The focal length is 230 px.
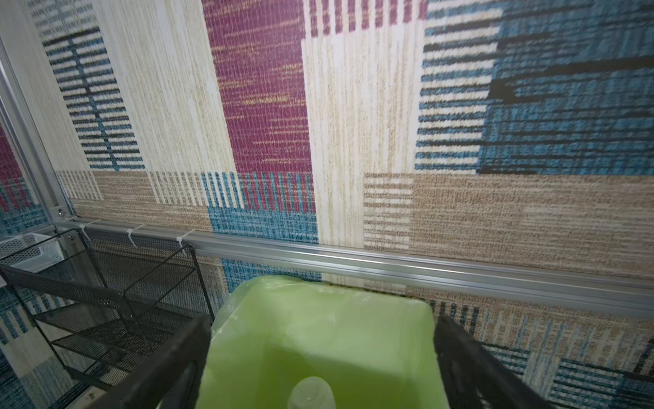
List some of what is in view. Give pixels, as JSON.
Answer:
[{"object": "pale clear bottle", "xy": [311, 393]}]

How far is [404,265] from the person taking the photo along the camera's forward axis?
12.36 inches

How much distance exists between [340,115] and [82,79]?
463mm

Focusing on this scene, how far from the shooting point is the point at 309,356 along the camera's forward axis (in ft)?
1.38

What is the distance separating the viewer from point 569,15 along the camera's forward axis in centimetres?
21.0

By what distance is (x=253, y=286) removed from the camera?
380 mm

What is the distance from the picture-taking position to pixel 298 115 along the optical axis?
31.4cm

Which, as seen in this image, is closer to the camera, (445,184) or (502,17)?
(502,17)

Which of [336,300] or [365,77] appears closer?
[365,77]

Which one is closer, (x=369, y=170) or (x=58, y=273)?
(x=369, y=170)

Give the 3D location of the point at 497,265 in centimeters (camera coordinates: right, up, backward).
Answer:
(22.6, -7.7, -30.0)

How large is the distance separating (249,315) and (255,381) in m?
0.10

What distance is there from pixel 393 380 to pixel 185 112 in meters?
0.53

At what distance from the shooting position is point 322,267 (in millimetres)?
350

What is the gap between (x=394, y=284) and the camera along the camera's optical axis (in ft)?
1.21

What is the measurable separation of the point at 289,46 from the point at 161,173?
31.9 cm

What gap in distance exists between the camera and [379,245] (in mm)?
353

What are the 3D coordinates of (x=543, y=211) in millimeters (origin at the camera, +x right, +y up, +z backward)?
(260, -11, -272)
